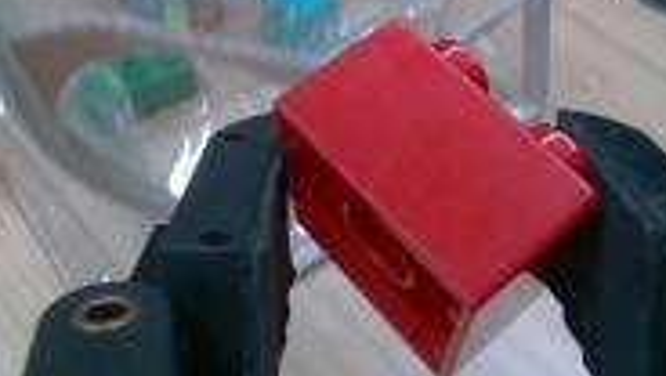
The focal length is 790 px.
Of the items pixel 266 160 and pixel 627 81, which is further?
pixel 627 81

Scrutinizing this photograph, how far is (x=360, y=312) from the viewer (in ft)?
0.900

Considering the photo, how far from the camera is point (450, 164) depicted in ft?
0.280

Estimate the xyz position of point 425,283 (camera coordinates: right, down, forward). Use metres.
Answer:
(0.010, 0.010, 0.083)

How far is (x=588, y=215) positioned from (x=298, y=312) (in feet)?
0.645

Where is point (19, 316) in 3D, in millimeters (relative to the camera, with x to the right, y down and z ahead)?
(-103, 42, 266)

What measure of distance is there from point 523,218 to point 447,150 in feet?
0.036

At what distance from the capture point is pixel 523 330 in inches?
10.80

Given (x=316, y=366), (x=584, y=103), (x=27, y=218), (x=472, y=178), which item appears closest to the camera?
(x=472, y=178)

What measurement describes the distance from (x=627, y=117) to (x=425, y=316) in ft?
0.917

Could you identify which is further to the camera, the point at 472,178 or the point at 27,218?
the point at 27,218

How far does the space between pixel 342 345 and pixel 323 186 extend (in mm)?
184

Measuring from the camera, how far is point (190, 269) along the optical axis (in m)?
0.072

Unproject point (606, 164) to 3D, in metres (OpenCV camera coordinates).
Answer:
(0.030, -0.003, 0.084)

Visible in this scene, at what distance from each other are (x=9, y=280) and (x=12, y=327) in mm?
18

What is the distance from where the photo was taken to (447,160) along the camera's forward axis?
86 mm

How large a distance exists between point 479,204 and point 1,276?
9.10 inches

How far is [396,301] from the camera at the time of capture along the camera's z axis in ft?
0.302

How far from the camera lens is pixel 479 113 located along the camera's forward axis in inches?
3.47

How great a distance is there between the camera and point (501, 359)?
26.7 centimetres

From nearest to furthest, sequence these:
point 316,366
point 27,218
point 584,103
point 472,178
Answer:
point 472,178 → point 316,366 → point 27,218 → point 584,103

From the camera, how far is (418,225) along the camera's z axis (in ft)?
0.269
